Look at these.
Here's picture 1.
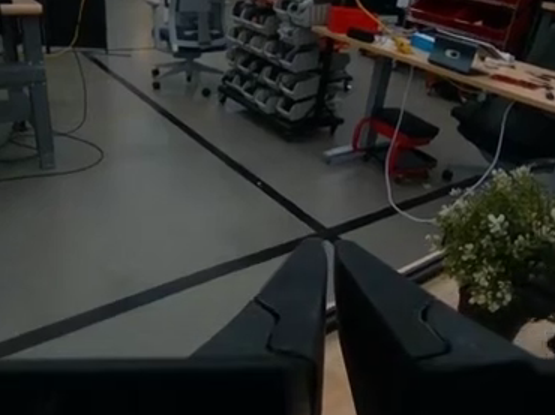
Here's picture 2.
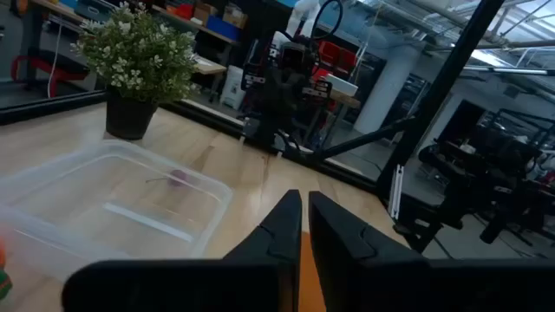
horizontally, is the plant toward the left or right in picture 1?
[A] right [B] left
[A] right
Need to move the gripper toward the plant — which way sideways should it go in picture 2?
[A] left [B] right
[A] left
